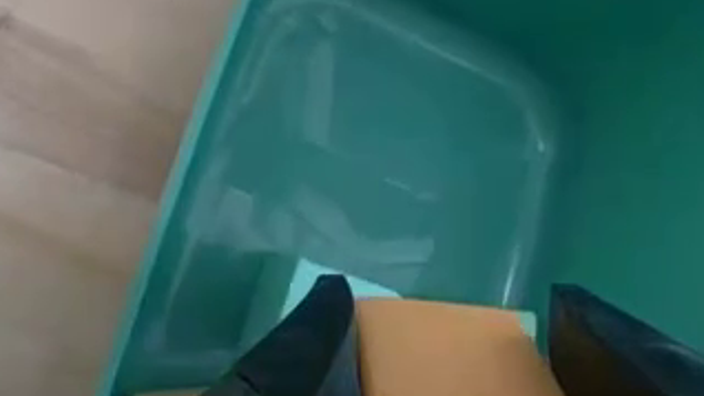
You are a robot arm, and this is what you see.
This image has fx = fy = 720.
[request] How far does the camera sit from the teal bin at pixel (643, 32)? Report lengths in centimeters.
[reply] It's 20.2 cm away.
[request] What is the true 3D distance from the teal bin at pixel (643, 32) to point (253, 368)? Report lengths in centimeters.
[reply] Somewhere around 17.0 cm.
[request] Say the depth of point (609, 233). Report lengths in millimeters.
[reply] Depth: 220 mm.
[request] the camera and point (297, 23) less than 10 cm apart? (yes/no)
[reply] no
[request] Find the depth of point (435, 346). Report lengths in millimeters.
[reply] 96 mm.
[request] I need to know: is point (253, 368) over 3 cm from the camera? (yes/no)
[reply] yes
